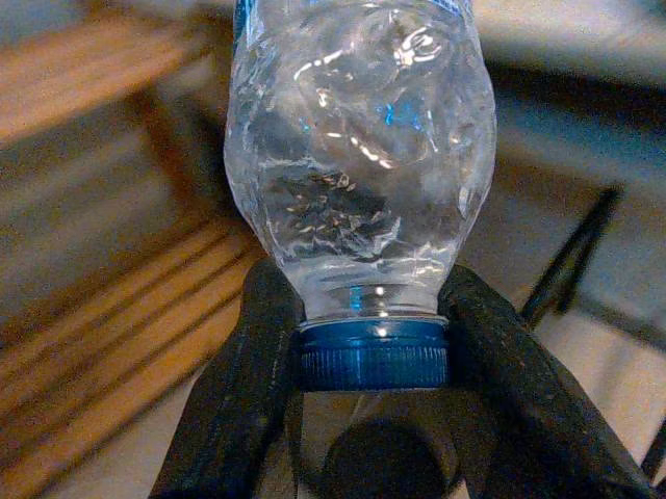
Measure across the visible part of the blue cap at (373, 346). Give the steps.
Real span: about 1.1 cm
Edge pixels: (373, 318), (374, 389)
Apparent span = sqrt((374 - 373)^2 + (389 - 318)^2) = 71 px
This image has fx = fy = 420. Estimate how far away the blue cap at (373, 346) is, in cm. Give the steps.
Depth = focal length * real span / apparent span = 420 * 1.1 / 71 = 6.5 cm
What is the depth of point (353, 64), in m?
0.082
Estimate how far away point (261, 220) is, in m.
0.085
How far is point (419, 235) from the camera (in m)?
0.080
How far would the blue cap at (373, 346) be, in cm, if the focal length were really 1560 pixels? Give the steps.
Depth = focal length * real span / apparent span = 1560 * 1.1 / 71 = 24.2 cm
